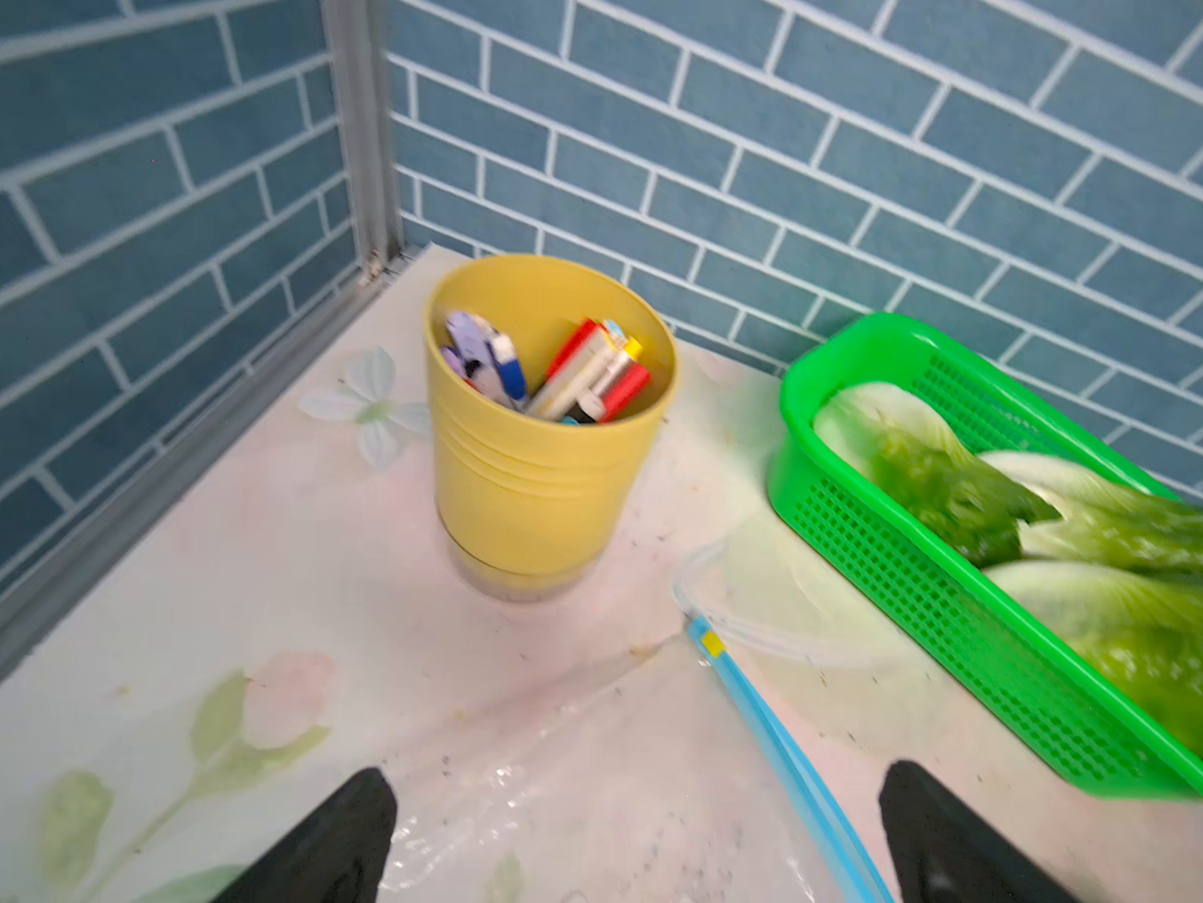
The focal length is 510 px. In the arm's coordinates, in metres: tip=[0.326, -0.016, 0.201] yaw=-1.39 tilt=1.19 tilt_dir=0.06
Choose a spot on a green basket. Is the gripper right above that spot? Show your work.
Green basket: at (1110, 750)
Spot straight below the gripper: (513, 874)
Gap right in the image ≈ 0.340 m
Gap up in the image ≈ 0.060 m
Image right, in the arm's axes = (cos(yaw), sin(yaw)) = (cos(-1.39), sin(-1.39)) = (0.180, -0.984)
Image up, in the arm's axes = (-sin(yaw), cos(yaw)) = (0.984, 0.180)
Move = gap right × image right + gap up × image up = 0.340 × (0.180, -0.984) + 0.060 × (0.984, 0.180) = (0.120, -0.324) m
Target = tip + move = (0.326, -0.016) + (0.120, -0.324) = (0.446, -0.340) m
Length of the move = √(0.120² + (-0.324)²) = 0.346 m
Lined up (within 0.02 m)? 0.346 ≥ 0.02, so no
